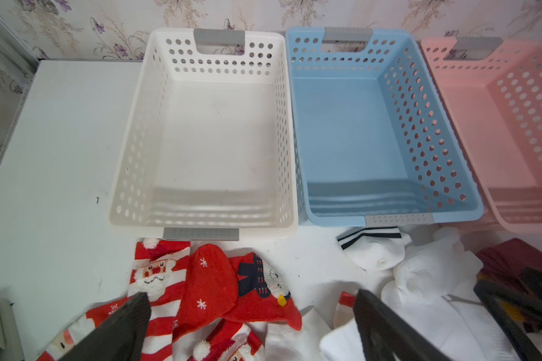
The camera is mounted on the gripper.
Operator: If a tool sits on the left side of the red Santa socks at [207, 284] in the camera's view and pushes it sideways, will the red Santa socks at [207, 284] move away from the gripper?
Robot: no
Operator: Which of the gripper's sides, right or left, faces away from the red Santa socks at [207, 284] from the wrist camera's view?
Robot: right
